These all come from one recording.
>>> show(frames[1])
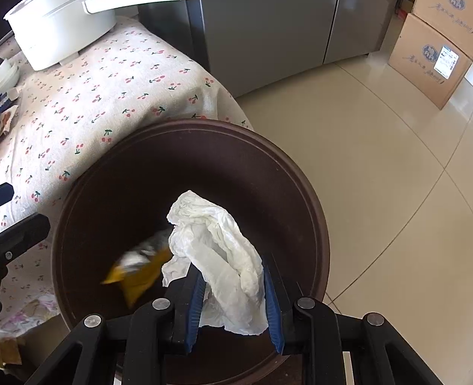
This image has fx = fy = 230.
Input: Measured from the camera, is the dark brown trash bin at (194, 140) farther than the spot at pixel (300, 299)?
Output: Yes.
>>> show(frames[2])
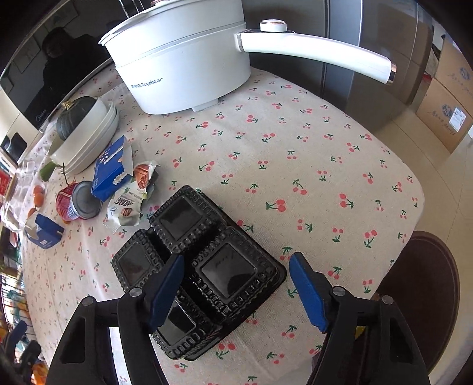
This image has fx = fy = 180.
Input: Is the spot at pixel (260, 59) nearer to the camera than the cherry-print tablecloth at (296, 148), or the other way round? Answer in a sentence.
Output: It's the cherry-print tablecloth at (296, 148).
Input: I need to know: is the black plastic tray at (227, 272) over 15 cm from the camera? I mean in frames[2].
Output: No.
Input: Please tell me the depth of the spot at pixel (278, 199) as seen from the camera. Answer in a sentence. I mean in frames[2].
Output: I'd say 16.1 cm.
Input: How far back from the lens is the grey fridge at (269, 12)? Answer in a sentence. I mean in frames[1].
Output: It's about 39.1 cm away.
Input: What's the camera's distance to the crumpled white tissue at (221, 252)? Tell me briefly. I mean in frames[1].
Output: 11.0 cm, roughly.
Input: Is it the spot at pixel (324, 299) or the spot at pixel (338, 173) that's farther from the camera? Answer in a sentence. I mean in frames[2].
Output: It's the spot at pixel (338, 173).
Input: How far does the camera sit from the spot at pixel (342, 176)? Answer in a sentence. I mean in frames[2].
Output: It's roughly 15.9 cm from the lens.
